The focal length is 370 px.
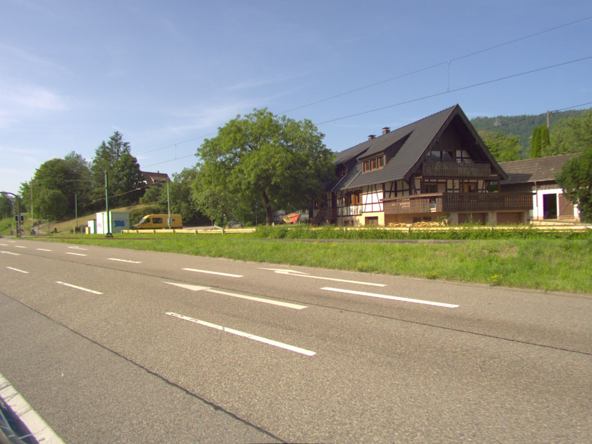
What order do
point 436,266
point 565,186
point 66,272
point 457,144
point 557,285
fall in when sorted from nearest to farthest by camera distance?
point 557,285 → point 436,266 → point 66,272 → point 565,186 → point 457,144

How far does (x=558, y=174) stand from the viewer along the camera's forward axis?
26.2 metres

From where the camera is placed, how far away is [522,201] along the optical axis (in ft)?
90.5

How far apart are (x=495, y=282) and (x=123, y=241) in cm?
1947

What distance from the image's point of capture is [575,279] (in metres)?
7.41

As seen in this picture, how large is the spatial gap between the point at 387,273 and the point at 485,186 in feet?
87.1

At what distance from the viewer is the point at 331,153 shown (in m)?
38.9

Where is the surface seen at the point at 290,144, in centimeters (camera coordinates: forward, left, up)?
(3749, 59, 767)

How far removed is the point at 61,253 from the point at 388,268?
14.8 m

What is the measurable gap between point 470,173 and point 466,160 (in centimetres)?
242

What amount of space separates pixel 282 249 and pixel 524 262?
727 centimetres

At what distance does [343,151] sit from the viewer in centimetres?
4492

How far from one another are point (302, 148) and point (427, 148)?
12.2 metres

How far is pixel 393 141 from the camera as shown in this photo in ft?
105

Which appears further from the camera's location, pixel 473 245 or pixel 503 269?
pixel 473 245

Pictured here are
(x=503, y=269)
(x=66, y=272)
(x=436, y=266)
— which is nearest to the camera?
(x=503, y=269)

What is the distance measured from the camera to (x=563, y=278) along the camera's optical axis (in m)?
7.53

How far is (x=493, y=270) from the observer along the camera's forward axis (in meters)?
8.35

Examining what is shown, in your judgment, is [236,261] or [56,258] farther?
[56,258]

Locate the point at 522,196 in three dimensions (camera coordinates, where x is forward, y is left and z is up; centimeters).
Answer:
(2770, -1675, 185)

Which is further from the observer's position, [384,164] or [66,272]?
[384,164]

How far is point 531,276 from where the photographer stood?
784 centimetres

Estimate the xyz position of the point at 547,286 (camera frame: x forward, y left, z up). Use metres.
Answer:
(7.34, -4.91, -1.23)
